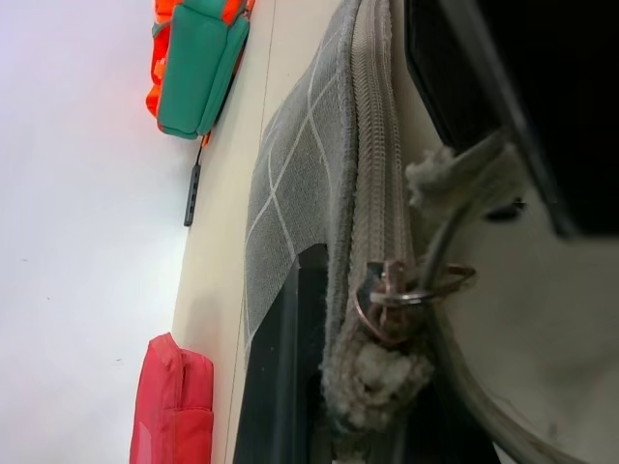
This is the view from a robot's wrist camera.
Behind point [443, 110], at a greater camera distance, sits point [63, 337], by 51.3 cm.
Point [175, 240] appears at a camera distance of 67.8 cm.
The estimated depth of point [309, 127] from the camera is 11.1 cm.
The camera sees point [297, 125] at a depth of 11.8 cm.
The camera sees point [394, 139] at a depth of 8.5 cm.
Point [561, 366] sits 7.3 cm from the camera.
